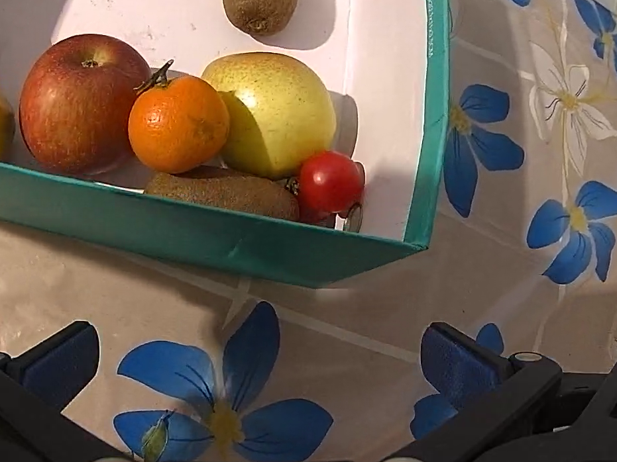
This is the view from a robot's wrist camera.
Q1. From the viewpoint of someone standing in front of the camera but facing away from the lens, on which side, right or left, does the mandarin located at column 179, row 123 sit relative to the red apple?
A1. right

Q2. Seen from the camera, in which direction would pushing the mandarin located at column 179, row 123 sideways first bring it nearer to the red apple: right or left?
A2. left

